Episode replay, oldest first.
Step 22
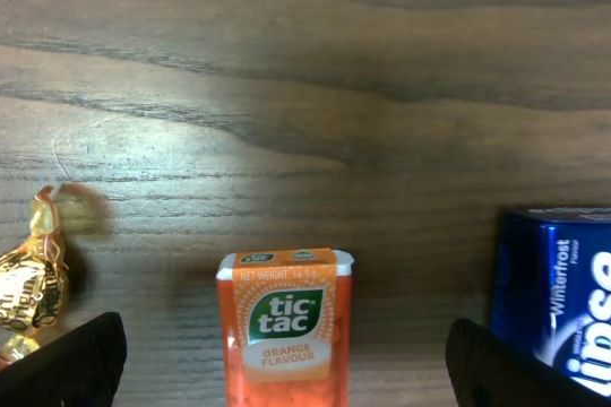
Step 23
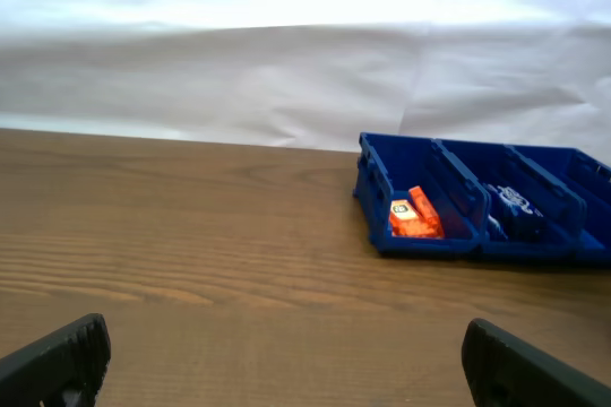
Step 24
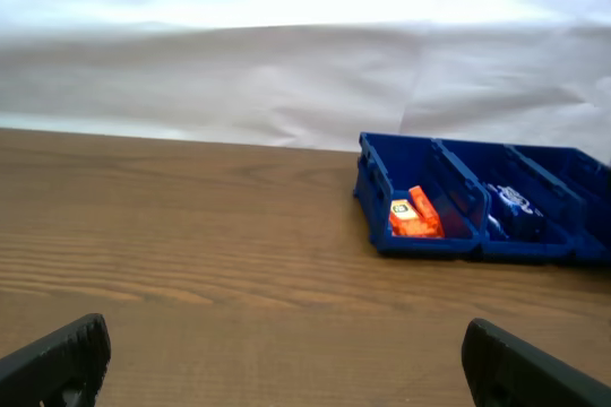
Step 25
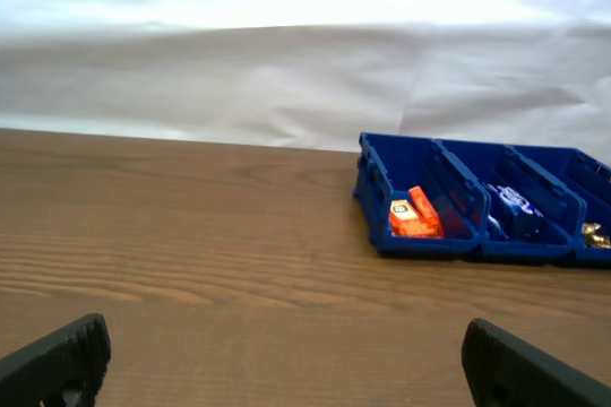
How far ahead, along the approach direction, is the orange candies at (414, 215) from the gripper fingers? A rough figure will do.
Roughly 298 millimetres.
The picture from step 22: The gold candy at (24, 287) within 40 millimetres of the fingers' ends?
no
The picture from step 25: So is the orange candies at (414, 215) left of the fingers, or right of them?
Right, that's it.
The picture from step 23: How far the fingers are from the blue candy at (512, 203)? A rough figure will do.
Roughly 415 millimetres.
